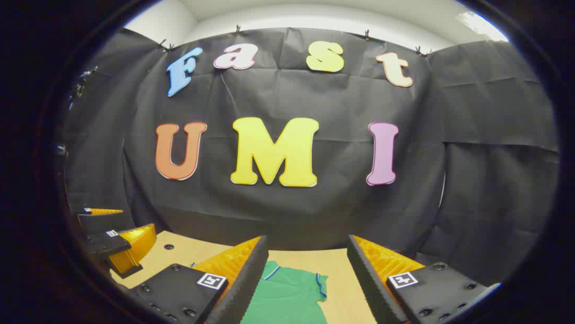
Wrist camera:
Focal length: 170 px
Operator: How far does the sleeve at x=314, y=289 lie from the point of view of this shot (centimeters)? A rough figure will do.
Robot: Approximately 40 cm.
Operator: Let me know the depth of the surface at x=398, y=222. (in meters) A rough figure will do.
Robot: Approximately 0.65 m.
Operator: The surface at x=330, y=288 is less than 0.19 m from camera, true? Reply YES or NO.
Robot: NO.
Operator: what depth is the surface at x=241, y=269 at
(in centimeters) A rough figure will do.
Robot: Approximately 8 cm.
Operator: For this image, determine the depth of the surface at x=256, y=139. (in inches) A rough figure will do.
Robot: Approximately 26 in.
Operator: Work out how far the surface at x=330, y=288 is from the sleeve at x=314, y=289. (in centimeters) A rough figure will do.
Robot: Approximately 5 cm.
